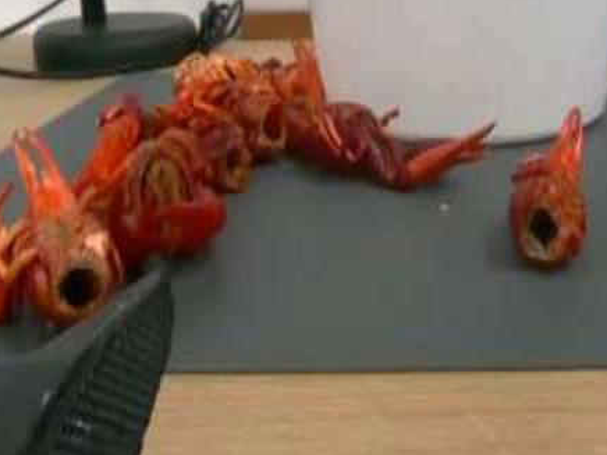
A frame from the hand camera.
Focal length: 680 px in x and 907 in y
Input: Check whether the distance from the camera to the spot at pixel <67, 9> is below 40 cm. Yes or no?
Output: No
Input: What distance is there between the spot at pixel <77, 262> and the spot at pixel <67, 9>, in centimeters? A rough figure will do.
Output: Around 66 cm.
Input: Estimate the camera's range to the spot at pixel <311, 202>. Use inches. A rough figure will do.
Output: Depth: 12 in.
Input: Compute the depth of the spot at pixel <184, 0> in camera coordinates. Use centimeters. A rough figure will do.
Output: Estimated at 79 cm.
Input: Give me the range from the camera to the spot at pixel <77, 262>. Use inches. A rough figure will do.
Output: Depth: 8 in.
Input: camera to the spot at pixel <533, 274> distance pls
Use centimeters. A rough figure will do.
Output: 24 cm.
